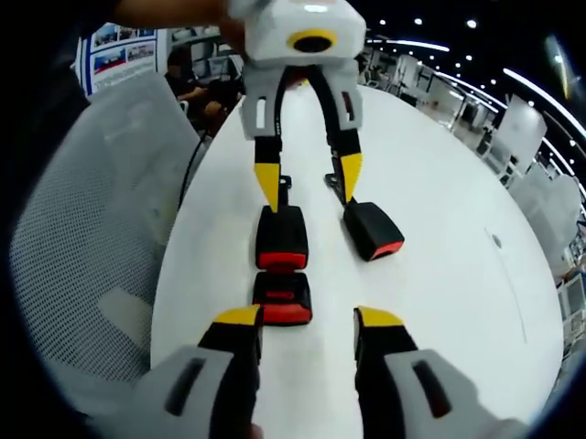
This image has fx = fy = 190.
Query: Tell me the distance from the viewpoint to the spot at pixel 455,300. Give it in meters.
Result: 0.181
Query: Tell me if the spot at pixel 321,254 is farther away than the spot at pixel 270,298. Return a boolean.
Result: true
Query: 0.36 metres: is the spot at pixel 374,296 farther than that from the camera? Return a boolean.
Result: false
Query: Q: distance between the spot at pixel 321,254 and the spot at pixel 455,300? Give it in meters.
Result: 0.199
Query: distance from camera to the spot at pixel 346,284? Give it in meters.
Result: 0.190
